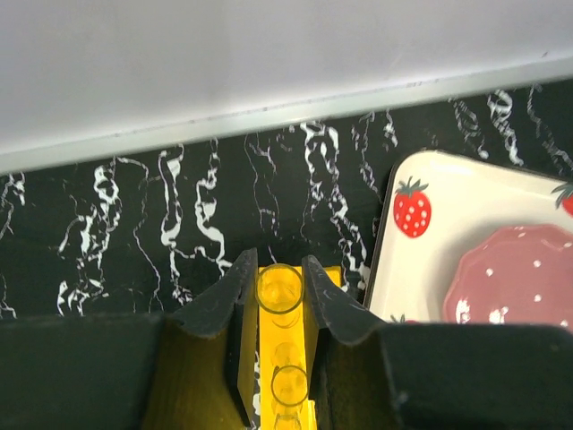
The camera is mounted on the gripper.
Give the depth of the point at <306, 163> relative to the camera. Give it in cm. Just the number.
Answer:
38.1
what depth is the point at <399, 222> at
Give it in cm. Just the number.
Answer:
36.2
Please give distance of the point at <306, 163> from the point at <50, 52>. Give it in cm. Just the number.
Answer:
24.3
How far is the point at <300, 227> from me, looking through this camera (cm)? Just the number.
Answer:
36.7
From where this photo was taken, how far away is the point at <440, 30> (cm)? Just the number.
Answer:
33.0
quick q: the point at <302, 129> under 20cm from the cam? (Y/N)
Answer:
N
